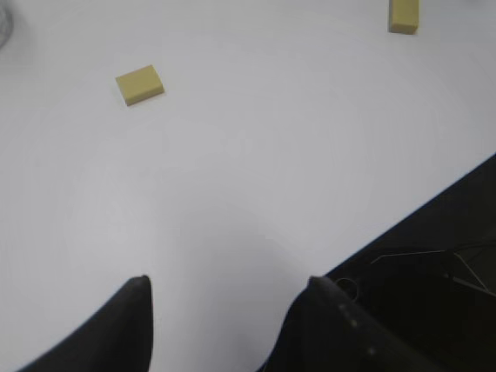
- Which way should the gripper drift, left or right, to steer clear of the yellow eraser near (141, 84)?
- Right
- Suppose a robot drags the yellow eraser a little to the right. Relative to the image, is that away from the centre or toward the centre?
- Toward the centre
